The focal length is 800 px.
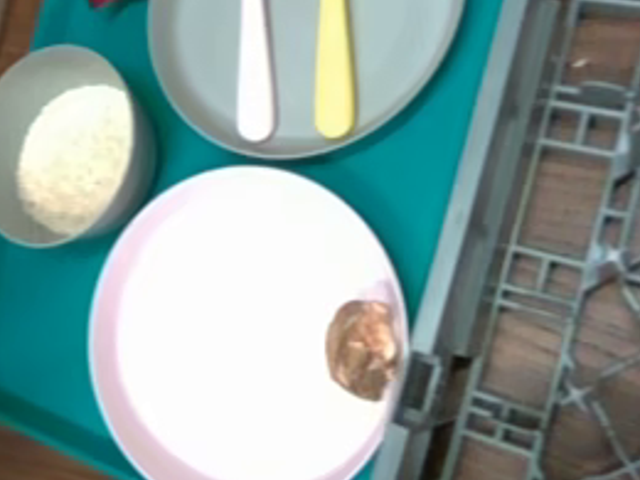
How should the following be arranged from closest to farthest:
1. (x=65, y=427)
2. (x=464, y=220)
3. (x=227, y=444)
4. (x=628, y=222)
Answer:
(x=464, y=220)
(x=628, y=222)
(x=227, y=444)
(x=65, y=427)

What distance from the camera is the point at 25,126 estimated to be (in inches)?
19.48

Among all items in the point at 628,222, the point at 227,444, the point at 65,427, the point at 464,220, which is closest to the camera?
the point at 464,220

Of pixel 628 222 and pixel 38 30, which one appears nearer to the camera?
pixel 628 222

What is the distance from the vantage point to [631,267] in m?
0.38

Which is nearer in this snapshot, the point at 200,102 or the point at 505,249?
the point at 505,249

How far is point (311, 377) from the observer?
0.43 metres

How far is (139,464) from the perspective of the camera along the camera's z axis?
1.433ft

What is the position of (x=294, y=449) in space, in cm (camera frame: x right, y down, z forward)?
(-1.5, 11.1, 42.5)

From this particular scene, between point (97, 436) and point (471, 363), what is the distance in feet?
0.75

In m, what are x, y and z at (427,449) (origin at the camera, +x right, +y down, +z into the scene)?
(0.043, 0.086, 0.337)

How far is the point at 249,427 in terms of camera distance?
43.6 centimetres

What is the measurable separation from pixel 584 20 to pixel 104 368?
0.32 m

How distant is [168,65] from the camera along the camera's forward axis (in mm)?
466

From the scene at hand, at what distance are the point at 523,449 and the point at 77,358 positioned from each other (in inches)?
10.40

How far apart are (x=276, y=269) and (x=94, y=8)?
0.20m

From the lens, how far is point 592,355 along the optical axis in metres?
0.38

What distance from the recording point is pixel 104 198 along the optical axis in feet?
1.54

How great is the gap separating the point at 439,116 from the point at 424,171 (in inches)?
1.15

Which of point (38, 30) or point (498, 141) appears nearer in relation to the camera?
point (498, 141)

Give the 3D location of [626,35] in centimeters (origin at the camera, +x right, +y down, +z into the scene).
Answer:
(14.4, -9.7, 39.2)

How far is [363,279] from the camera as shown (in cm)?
42.2

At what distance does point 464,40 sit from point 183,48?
0.540 feet
